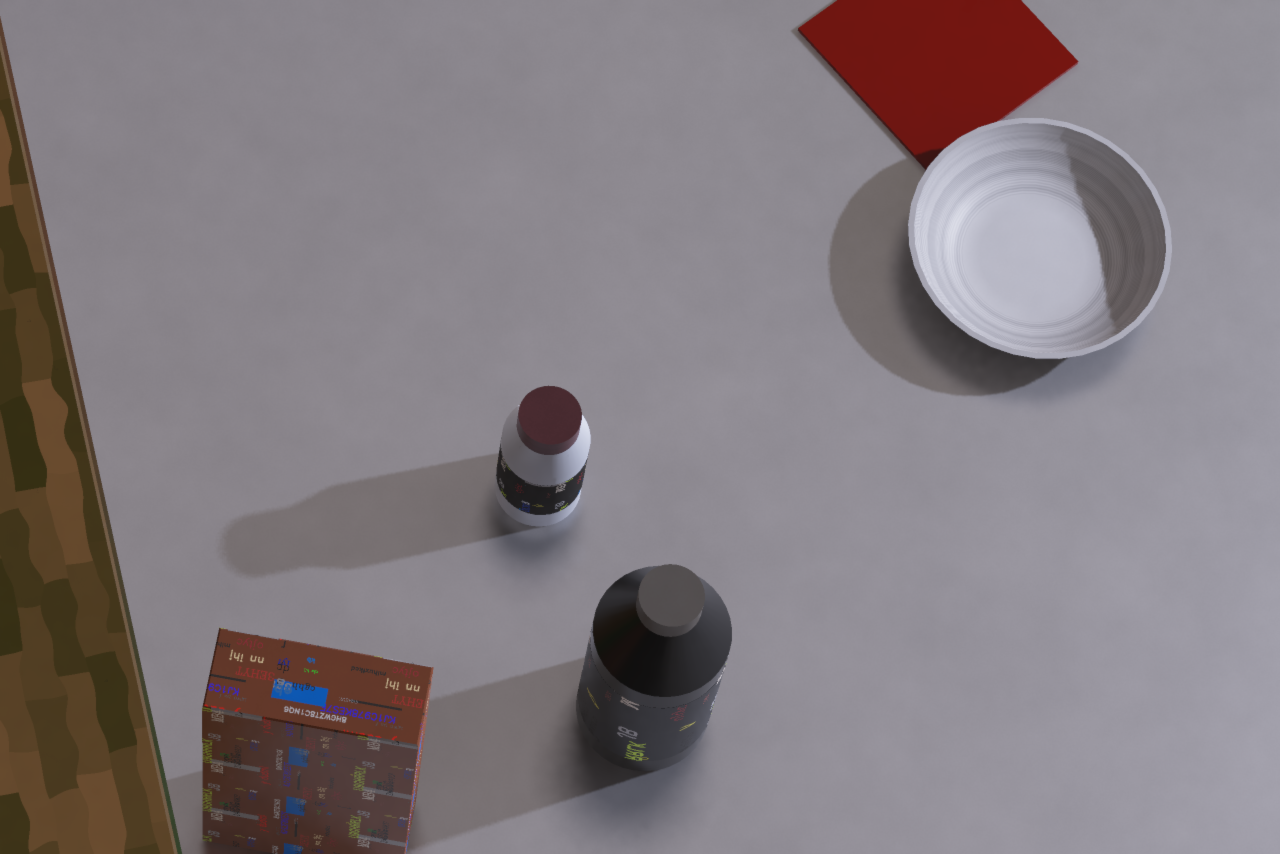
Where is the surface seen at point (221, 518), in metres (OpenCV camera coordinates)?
(-0.202, 0.044, 2.243)

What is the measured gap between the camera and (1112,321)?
7.574 ft

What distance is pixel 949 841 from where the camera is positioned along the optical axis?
2211mm

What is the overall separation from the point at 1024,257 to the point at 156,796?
0.821 m

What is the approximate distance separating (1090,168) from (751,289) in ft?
0.602

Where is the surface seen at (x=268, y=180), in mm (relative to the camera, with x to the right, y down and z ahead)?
(-185, -123, 2316)

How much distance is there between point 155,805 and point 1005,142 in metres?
0.837

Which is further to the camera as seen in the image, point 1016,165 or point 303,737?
point 1016,165

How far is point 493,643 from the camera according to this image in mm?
2230

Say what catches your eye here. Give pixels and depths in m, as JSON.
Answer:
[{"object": "tile", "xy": [938, 63], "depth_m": 2.371}, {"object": "box", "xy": [310, 747], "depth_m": 2.033}]

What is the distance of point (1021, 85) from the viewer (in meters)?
2.370

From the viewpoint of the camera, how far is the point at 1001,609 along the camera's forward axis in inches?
88.96

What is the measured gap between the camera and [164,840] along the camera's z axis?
9.498 feet

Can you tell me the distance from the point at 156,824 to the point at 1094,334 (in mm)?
846

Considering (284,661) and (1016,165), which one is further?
(1016,165)

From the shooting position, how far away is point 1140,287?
2315mm

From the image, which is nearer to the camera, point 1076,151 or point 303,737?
point 303,737

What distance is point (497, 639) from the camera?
7.320ft
